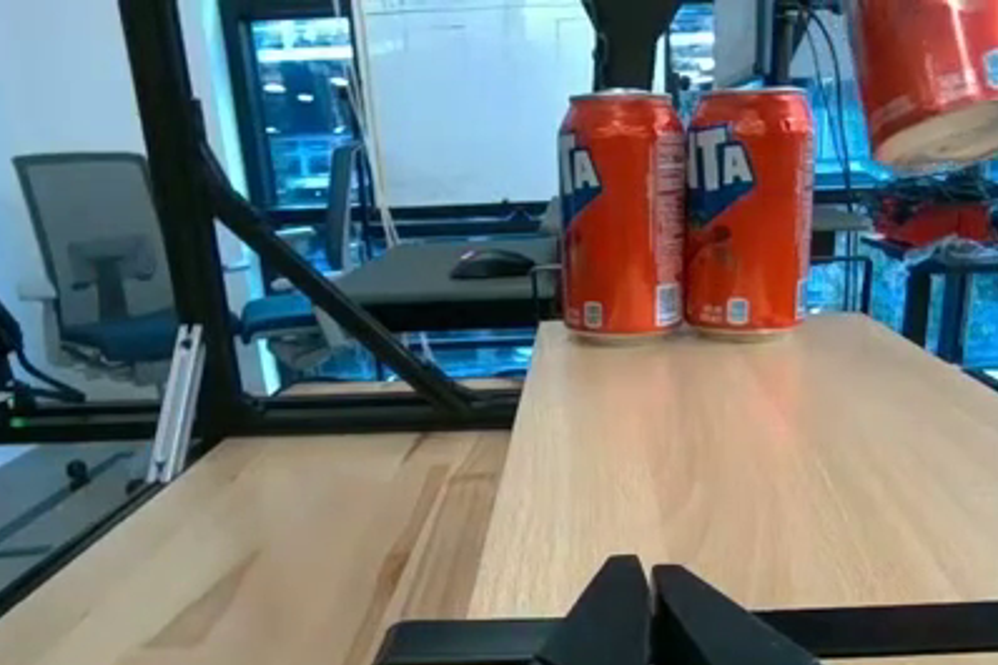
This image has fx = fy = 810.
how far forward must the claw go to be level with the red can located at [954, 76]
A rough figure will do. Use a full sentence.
Depth-wise, along the approach, the red can located at [954, 76] lies in front of the fingers by 0.23m.
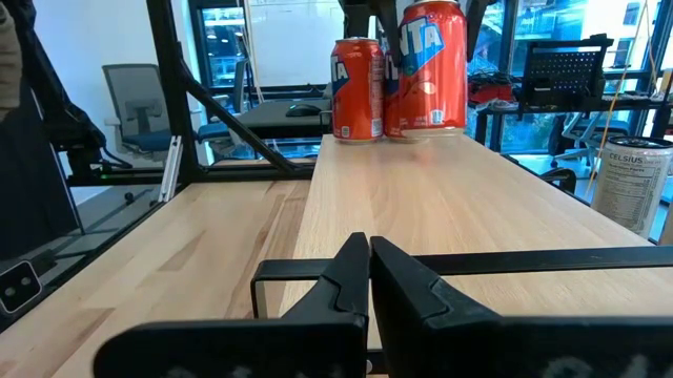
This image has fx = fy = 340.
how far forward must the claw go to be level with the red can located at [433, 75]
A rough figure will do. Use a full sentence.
Depth-wise, along the approach, the red can located at [433, 75] lies in front of the fingers by 0.23m.
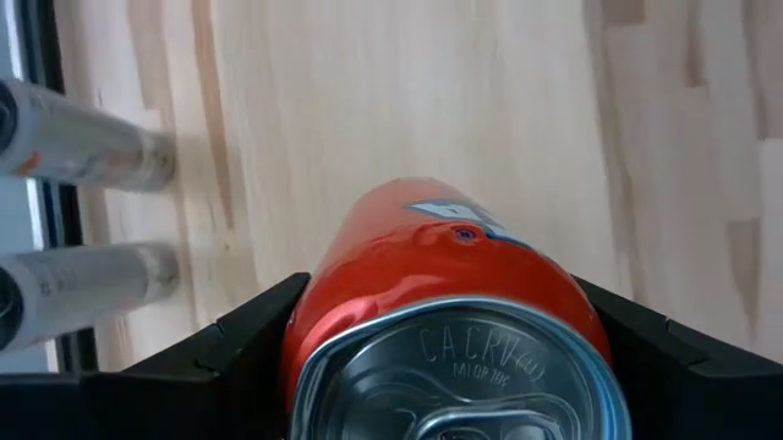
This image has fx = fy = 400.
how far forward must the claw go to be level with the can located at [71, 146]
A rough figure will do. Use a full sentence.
Depth-wise, along the approach, the can located at [71, 146] lies in front of the fingers by 0.15m.
